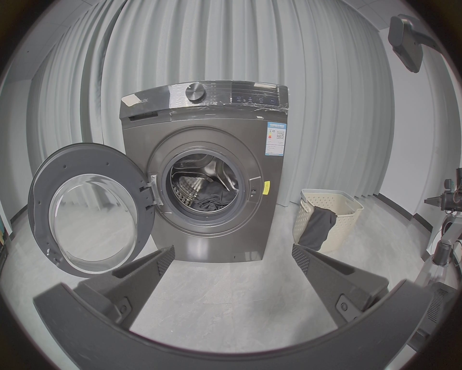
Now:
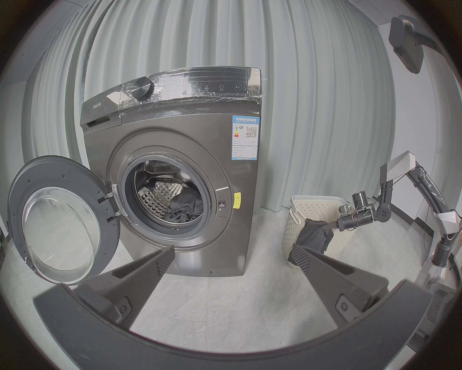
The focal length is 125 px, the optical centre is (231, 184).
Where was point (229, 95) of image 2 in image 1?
[266, 106]
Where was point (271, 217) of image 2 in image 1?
[281, 211]
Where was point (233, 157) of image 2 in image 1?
[266, 153]
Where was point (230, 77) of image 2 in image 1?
[266, 92]
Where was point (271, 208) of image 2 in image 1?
[280, 203]
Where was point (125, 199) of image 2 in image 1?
[164, 189]
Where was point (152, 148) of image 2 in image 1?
[199, 143]
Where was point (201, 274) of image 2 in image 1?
[224, 260]
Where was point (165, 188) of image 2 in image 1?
[189, 182]
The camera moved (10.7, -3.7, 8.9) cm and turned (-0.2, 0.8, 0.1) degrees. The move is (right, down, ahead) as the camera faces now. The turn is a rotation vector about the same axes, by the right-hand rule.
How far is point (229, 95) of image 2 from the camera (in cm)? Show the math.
Match in image 1: (266, 106)
Lens distortion: too large to triangulate
Estimated depth ~ 24.2 cm
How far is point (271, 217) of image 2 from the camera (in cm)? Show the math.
Match in image 1: (281, 211)
Lens distortion: small
Without the rotation = (281, 211) rotated by (0.2, -0.8, -0.1) degrees = (279, 210)
Shift in x = 279 - 271 = 8 px, too small to triangulate
Estimated depth ~ 103.3 cm
